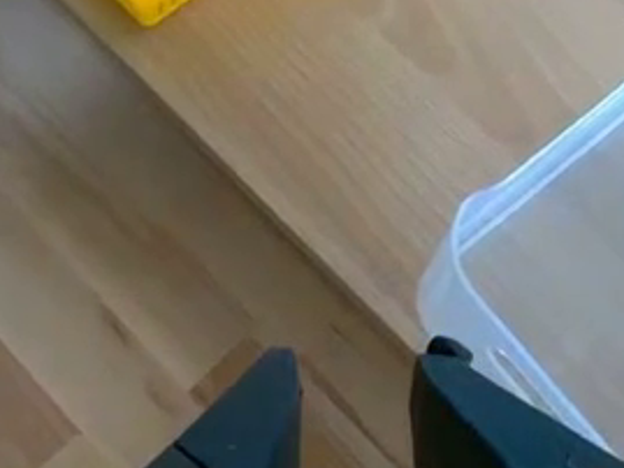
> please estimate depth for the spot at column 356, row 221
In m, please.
Approx. 0.318 m.
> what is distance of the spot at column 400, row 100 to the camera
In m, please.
Approx. 0.336 m.
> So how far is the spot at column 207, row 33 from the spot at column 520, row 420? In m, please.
Approx. 0.284 m.
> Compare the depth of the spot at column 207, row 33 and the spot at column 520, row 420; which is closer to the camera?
The spot at column 520, row 420.
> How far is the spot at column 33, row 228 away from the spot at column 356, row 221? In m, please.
Approx. 0.149 m.
